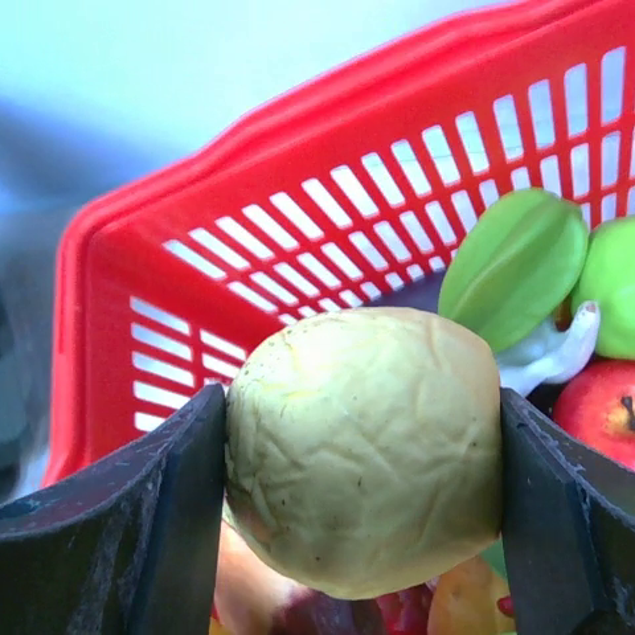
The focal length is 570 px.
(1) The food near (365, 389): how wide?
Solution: 60 millimetres
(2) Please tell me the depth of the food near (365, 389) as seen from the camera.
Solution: 117 millimetres
